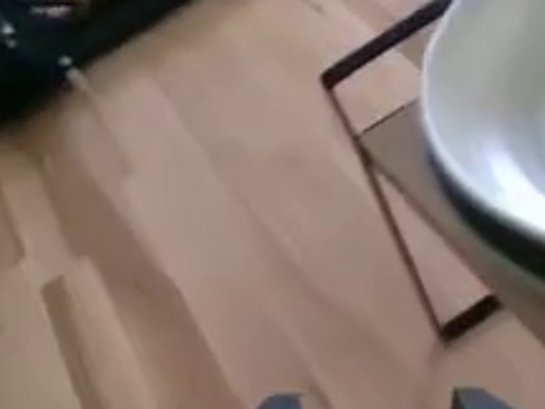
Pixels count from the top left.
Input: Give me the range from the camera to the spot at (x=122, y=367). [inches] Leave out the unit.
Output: 20.1
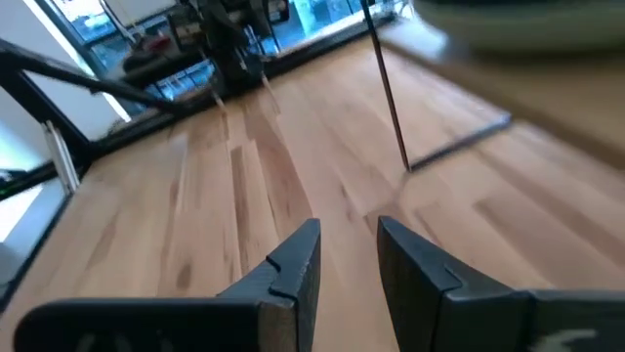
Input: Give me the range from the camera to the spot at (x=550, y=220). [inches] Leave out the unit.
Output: 9.9
